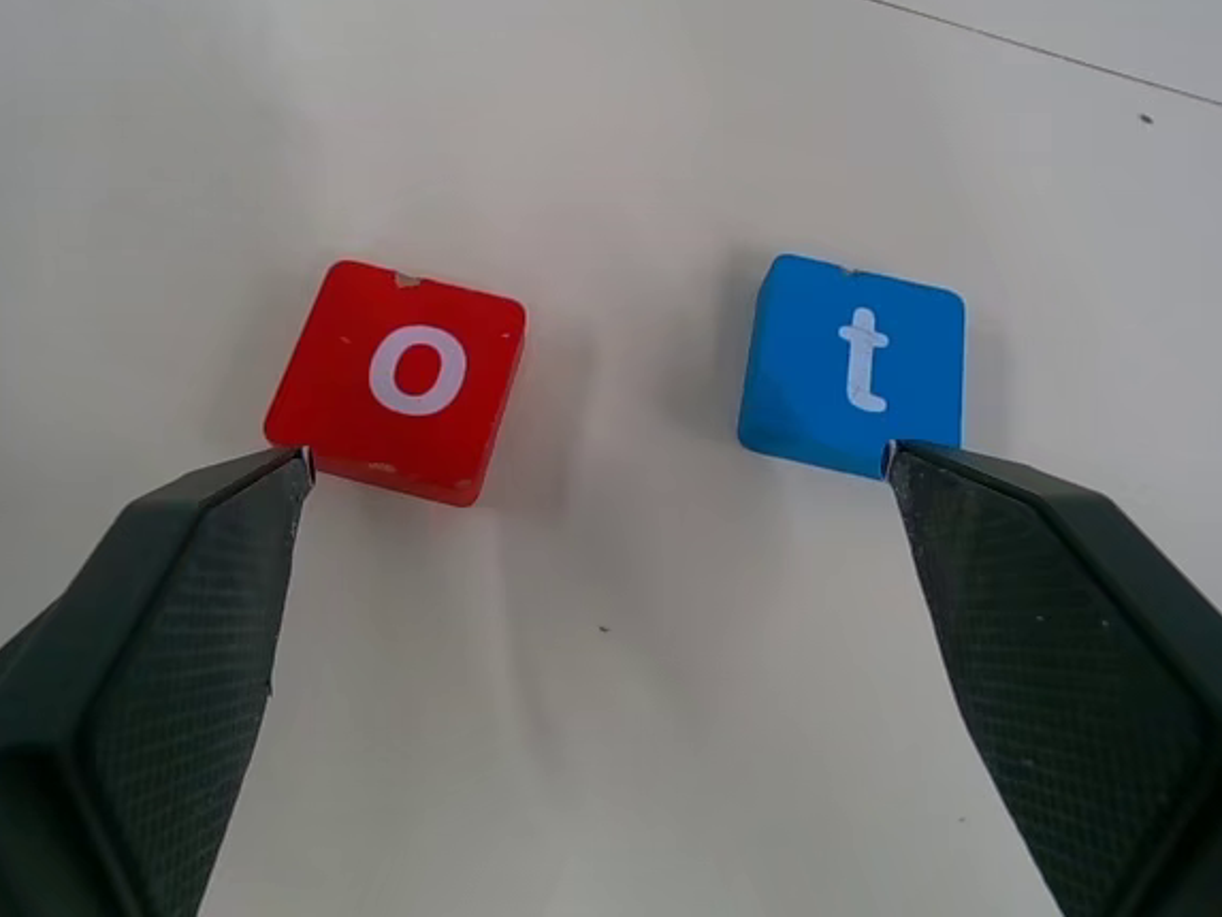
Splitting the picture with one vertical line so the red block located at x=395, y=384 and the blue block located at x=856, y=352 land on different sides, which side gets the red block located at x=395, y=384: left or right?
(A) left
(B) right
A

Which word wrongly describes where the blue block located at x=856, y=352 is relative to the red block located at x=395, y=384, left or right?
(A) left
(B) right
A

